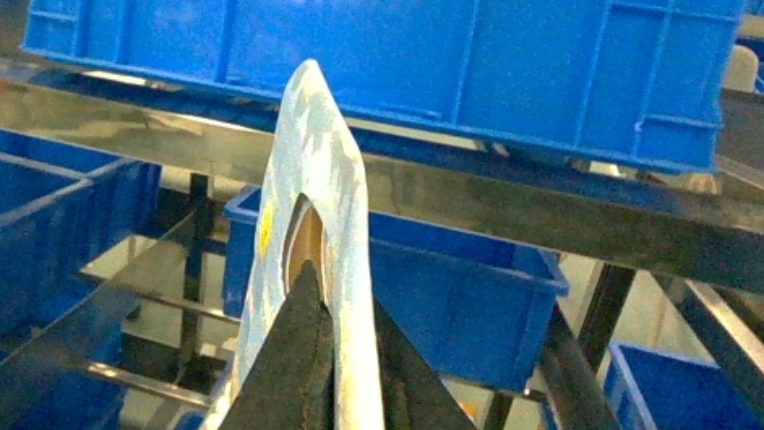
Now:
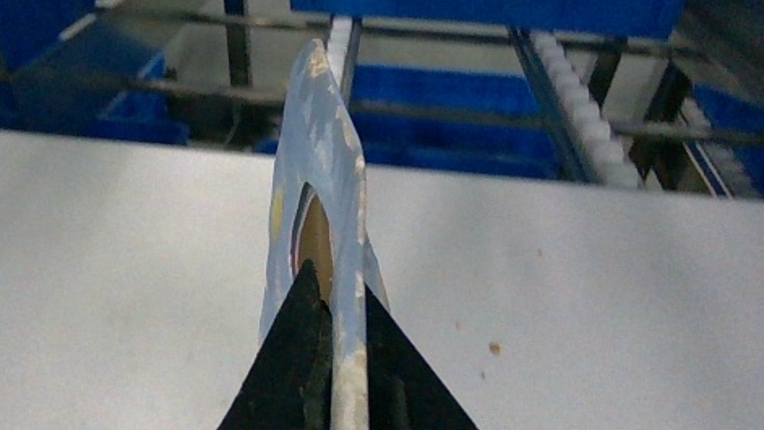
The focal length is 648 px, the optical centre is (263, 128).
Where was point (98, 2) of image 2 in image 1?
[70, 275]
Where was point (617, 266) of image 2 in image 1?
out of view
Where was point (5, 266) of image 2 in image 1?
out of view
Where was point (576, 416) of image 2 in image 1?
out of view
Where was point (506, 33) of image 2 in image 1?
hidden
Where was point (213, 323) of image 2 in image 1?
out of view
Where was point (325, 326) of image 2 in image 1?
on the gripper
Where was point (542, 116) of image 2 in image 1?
out of view
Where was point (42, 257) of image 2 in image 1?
out of view
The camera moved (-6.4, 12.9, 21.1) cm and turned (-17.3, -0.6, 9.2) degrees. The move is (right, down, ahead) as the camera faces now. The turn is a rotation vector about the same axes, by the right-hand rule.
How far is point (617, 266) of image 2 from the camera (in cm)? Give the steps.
Same point in image 1: out of view, so can't triangulate
Depth by eye ≈ 32.8 cm
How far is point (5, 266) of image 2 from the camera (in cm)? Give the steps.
Same point in image 1: out of view, so can't triangulate
Depth by eye ≈ 34.8 cm
